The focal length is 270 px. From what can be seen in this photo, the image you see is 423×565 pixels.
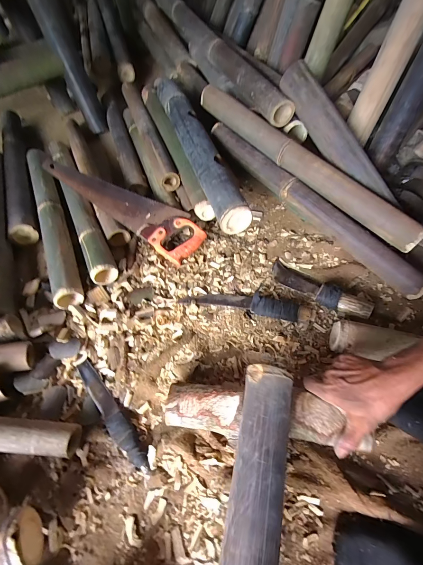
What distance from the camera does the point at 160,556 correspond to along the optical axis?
1.342ft

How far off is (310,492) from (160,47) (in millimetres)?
1627

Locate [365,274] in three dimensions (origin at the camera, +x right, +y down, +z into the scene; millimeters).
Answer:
(362, -18, 632)

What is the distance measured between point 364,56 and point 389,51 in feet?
1.543

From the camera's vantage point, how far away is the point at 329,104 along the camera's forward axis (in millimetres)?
633

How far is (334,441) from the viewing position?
16.00 inches

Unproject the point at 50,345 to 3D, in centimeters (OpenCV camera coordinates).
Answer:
(-34.6, 13.4, 57.7)

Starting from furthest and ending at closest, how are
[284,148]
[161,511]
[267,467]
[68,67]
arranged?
[68,67], [284,148], [161,511], [267,467]

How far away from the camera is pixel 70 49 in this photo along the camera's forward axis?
90.8 centimetres

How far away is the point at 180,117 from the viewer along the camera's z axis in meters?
0.741

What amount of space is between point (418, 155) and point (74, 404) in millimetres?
1121

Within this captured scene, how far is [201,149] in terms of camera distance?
0.667 meters

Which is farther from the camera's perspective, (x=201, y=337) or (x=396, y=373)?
(x=201, y=337)

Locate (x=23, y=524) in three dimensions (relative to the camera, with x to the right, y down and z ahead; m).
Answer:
(-0.265, 0.341, 0.380)

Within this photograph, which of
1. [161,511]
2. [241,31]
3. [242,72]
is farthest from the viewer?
[241,31]

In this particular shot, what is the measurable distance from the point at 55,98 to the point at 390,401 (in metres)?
1.468

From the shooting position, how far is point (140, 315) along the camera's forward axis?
0.611 metres

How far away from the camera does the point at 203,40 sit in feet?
3.009

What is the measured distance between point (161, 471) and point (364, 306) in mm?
494

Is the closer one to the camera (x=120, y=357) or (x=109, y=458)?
(x=109, y=458)

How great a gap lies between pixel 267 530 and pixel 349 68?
128.6cm

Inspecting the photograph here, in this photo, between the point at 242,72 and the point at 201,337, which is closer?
the point at 201,337

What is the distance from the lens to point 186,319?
610mm
